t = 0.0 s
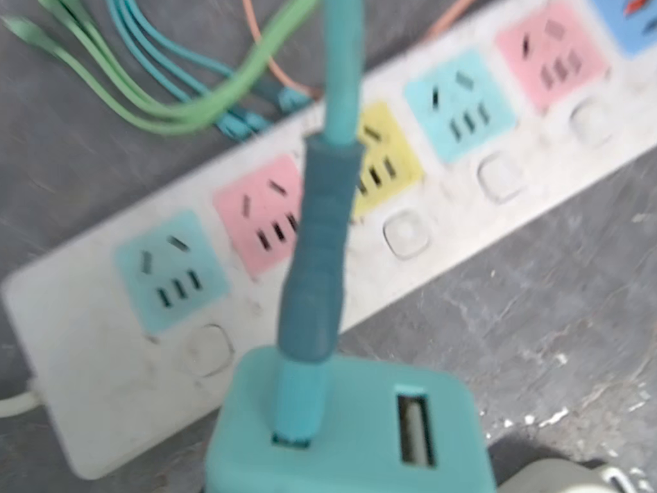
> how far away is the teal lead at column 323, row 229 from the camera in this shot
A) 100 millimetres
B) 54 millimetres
B)
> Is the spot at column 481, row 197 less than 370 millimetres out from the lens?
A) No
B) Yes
B)
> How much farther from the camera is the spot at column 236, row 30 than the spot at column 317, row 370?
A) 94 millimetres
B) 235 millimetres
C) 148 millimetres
C)
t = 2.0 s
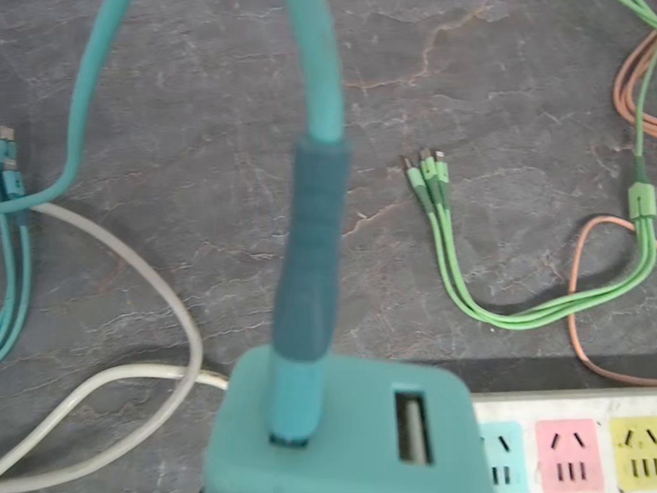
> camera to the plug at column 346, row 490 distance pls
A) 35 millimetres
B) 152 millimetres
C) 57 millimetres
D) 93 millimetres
C)
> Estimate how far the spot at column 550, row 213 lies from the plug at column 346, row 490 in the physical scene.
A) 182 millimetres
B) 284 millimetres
B)
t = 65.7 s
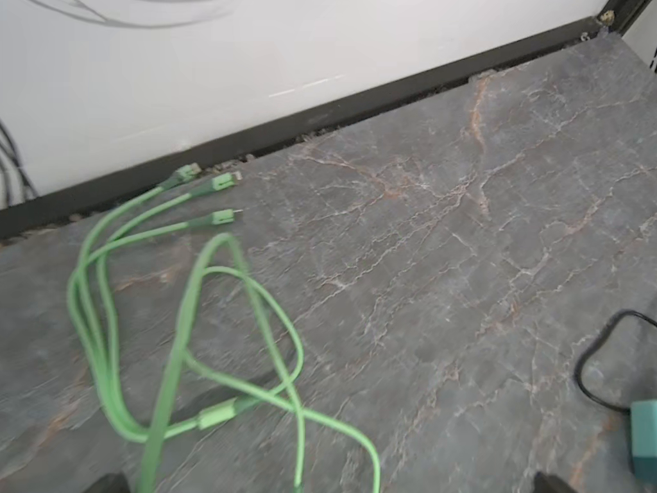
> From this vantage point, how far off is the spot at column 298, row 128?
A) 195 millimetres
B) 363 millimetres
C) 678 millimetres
B)
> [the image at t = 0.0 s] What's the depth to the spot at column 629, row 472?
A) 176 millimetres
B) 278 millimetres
A)
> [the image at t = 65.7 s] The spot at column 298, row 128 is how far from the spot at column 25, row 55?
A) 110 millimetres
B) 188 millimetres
B)
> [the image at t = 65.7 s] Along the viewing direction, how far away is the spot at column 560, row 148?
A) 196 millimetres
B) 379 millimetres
B)
